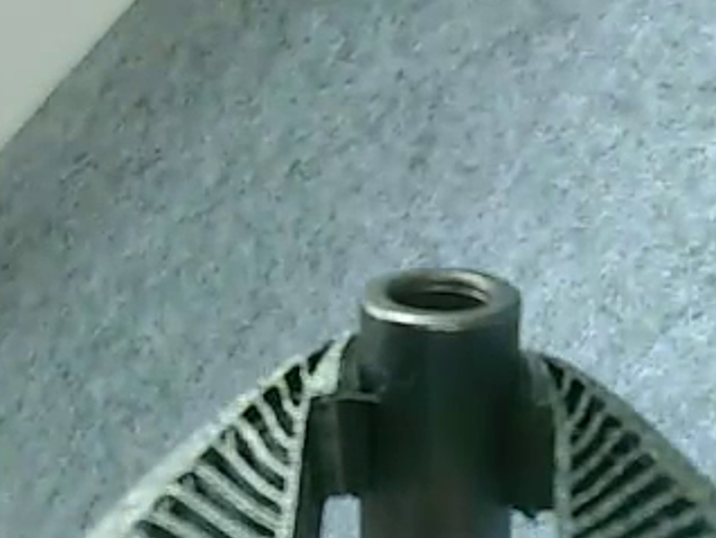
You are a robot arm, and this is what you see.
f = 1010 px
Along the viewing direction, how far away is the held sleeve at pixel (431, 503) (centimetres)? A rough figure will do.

Estimated at 12 cm.

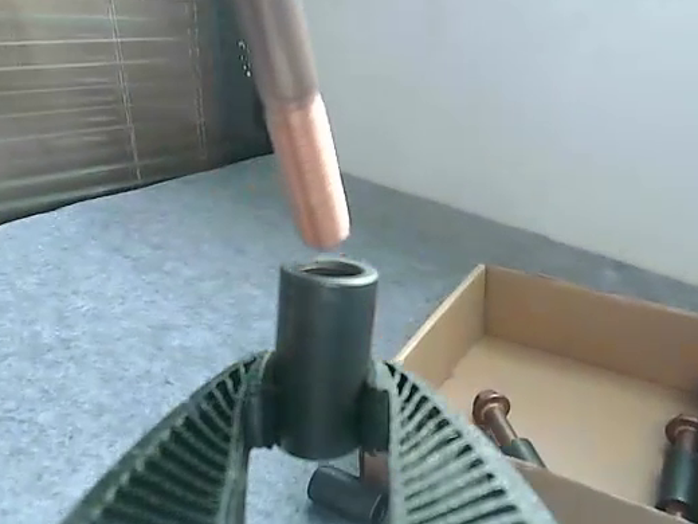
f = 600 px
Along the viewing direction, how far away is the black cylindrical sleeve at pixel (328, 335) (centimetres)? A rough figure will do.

Estimated at 10 cm.

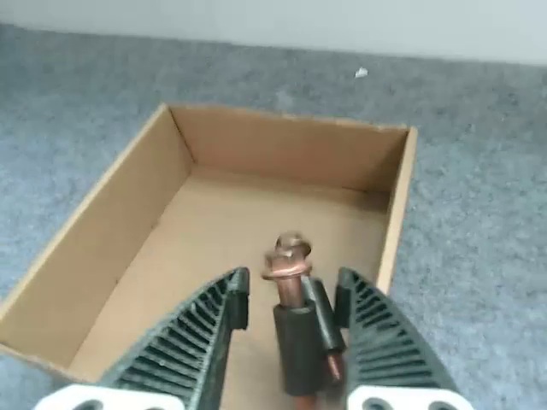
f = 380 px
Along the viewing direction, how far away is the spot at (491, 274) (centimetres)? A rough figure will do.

Estimated at 19 cm.

